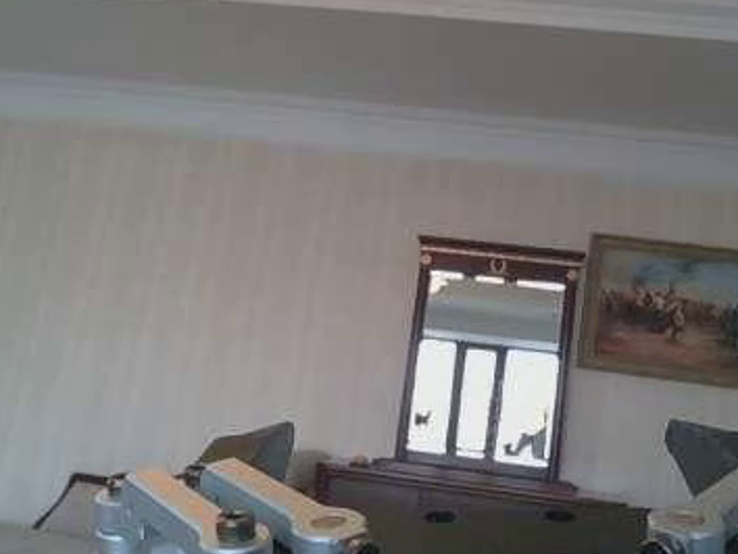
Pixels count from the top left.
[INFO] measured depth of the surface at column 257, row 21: 3.1 metres
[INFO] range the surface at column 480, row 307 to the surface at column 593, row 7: 1.4 metres
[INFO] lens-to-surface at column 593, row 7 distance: 2.7 metres
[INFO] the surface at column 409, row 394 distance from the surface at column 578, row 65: 1.5 metres
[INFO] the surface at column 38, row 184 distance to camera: 4.0 metres
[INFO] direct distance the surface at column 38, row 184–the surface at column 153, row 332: 0.9 metres
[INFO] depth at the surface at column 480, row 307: 3.5 metres
